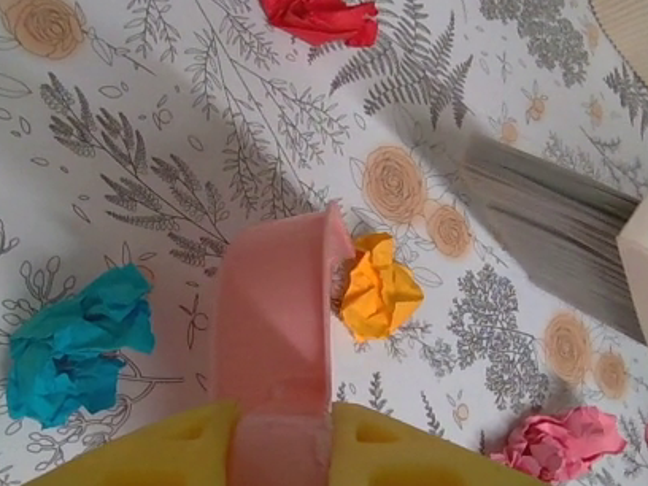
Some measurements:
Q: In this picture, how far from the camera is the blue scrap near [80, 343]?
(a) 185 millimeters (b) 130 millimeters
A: (a) 185 millimeters
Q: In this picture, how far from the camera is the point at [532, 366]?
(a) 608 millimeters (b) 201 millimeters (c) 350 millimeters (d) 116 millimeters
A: (c) 350 millimeters
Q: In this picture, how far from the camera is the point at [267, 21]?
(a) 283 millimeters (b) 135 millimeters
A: (a) 283 millimeters
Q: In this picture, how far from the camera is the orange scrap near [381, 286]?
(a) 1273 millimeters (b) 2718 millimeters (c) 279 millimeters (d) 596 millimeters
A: (c) 279 millimeters
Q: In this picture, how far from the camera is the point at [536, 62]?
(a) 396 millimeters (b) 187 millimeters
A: (a) 396 millimeters
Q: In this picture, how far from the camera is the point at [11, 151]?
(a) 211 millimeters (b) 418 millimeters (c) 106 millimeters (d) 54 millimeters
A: (a) 211 millimeters
